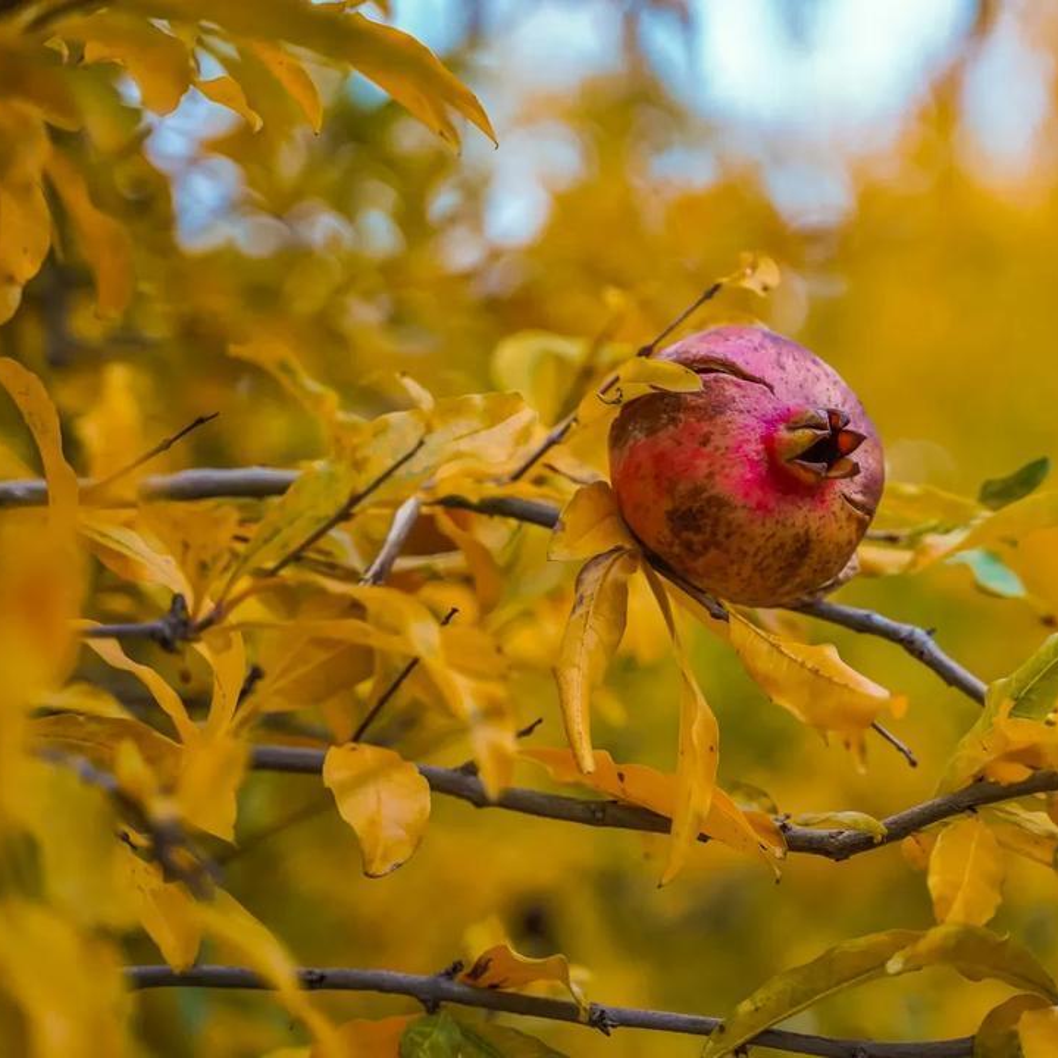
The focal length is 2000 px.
Query: What's the camera depth reading for the pomegranate fruit seen at x=750, y=469? Answer in cm. Round it.
Result: 47 cm
Query: what is distance of the tree branch seen at x=656, y=822 to the camera
Answer in cm. Round it.
Result: 48 cm
Query: how far is the yellow leaf seen at x=691, y=751 from the tree branch seen at x=656, y=822 in real life
Answer in cm. Round it.
Result: 4 cm
